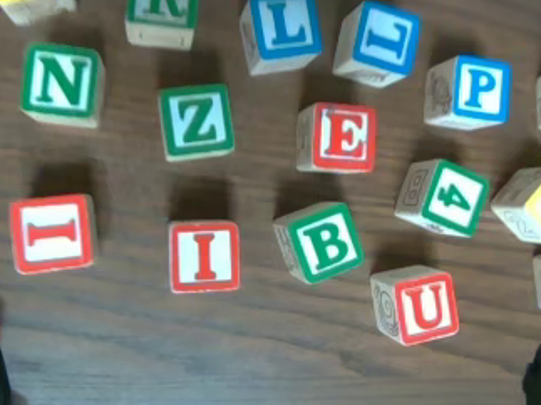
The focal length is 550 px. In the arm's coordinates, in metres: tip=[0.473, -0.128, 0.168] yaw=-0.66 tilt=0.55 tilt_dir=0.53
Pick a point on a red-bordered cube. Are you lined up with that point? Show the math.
Red-bordered cube: pixel (203, 241)
Going straight down, the gripper lands at: (185, 278)
Offset right in the picture ≈ 0.008 m
Offset up in the picture ≈ 0.015 m
Picture right, in the arm's axes = (cos(yaw), sin(yaw)) = (cos(-0.66), sin(-0.66)) = (0.790, -0.613)
Picture up, in the arm's axes = (-sin(yaw), cos(yaw)) = (0.613, 0.790)
Move = offset right × picture right + offset up × picture up = 0.008 × (0.790, -0.613) + 0.015 × (0.613, 0.790) = (0.016, 0.007) m
Goal = tip + move = (0.473, -0.128) + (0.016, 0.007) = (0.489, -0.121) m
Length of the move = √(0.016² + 0.007²) = 0.017 m
Lined up (within 0.02 m)? 0.017 < 0.02, so yes
